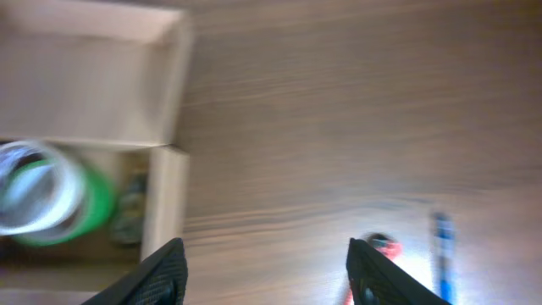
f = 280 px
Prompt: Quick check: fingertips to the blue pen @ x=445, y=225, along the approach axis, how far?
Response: 22.3 centimeters or so.

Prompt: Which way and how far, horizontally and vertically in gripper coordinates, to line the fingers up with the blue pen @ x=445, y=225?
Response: Move the gripper 23.7 centimeters to the right and 17.3 centimeters down.

